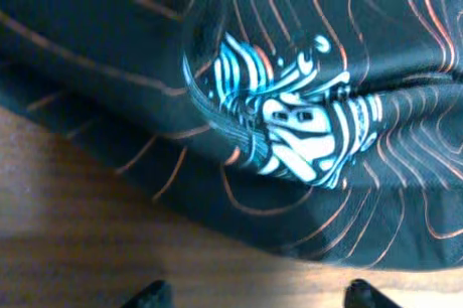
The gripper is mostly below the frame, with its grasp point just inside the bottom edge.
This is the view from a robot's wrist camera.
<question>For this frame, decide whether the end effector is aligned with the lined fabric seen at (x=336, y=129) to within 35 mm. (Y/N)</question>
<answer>N</answer>
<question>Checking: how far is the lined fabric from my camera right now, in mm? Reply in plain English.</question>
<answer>The depth of the lined fabric is 103 mm.</answer>
